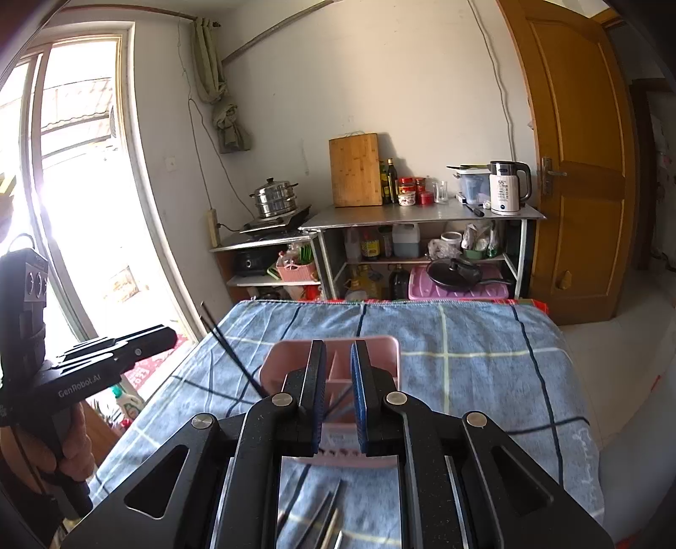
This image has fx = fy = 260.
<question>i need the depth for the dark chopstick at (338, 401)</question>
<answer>0.26 m</answer>
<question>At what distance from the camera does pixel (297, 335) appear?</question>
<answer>0.53 m</answer>
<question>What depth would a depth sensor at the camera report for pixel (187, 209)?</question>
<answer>1.30 m</answer>
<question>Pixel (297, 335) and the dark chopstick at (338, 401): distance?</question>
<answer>0.29 m</answer>
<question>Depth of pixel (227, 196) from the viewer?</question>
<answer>1.57 m</answer>
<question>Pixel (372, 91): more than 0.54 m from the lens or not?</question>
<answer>Yes</answer>
